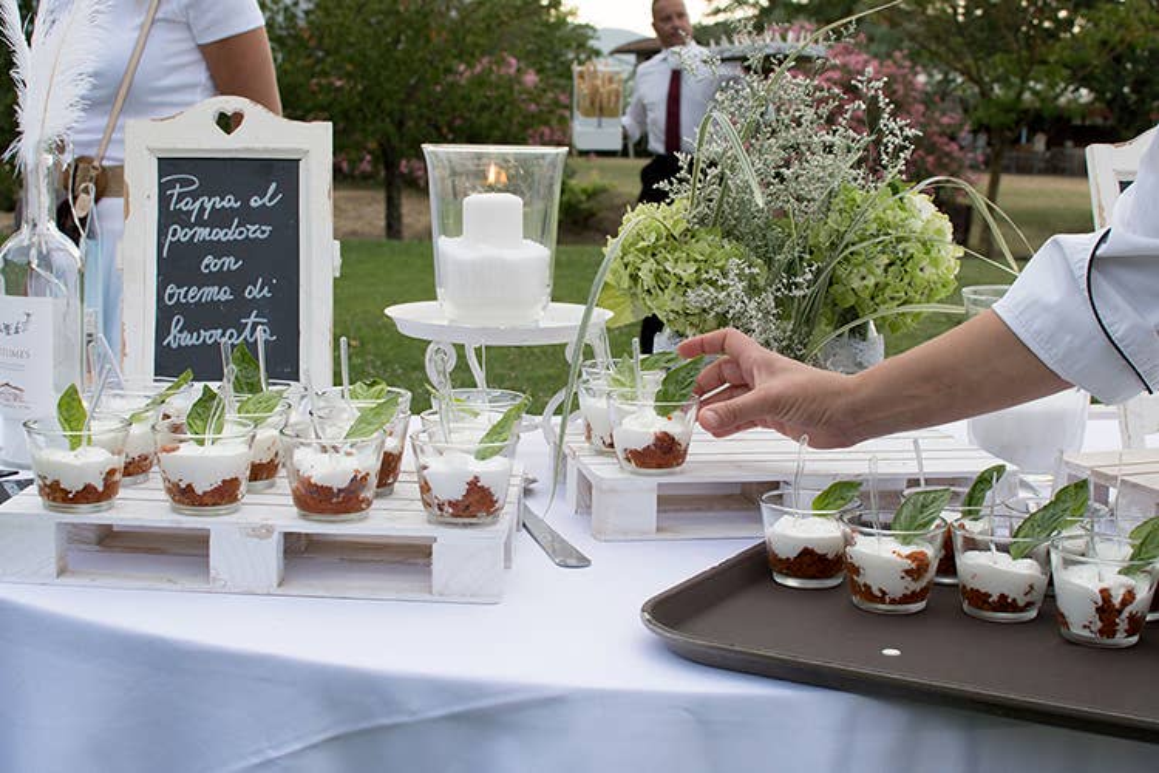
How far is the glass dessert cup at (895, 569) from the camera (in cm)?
141.2
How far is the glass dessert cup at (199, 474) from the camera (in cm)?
148.7
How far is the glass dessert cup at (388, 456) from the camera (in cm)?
161.5
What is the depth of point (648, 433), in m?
1.694
